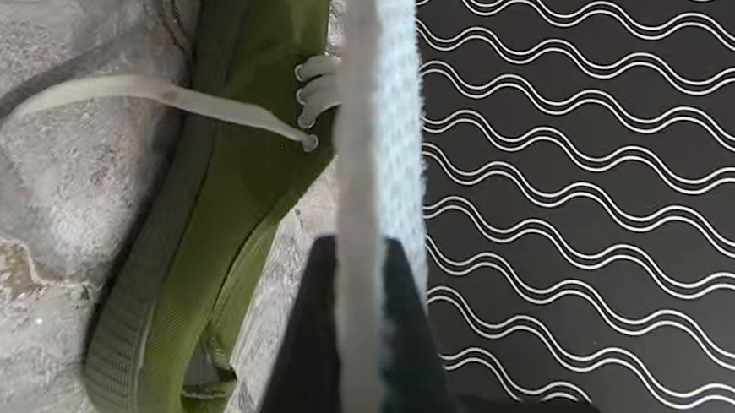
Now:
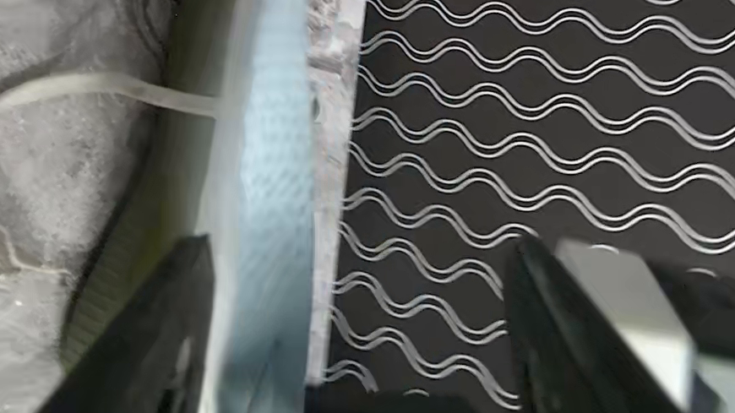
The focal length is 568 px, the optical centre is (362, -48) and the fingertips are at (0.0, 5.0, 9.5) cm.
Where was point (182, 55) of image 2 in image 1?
[209, 51]
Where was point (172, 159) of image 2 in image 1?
[198, 162]
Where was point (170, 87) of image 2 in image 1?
[198, 90]
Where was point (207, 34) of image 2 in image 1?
[236, 30]
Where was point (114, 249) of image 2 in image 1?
[138, 261]
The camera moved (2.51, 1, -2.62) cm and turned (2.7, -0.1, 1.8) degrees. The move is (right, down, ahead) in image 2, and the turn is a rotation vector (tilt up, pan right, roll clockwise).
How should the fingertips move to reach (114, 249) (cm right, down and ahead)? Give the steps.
Match in image 1: (138, 261)
Lens distortion: small
Corrected for the turn = (138, 261) rotated by (-2.7, 0.1, -1.8) degrees = (143, 304)
Shift in y = 304 - 249 = 55 px
Pixels from centre = 304 - (-48) = 352 px
Depth = (focal length * move down - pixels from centre * move ahead) / shift = (568 * 1 - 352 * (-2.62)) / 55 = (568 - (-922.24)) / 55 = 1490.24 / 55 = 27.1 cm
Right of the camera ~ -11.8 cm
Down from the camera ~ 13.3 cm
Offset = (right, down, depth) - fingertips = (-11.8, 13.3, 27.1) - (0.0, 5.0, 9.5) = (-11.8, 8.3, 17.6) cm
If I closed now, would that point be between the fingertips? no
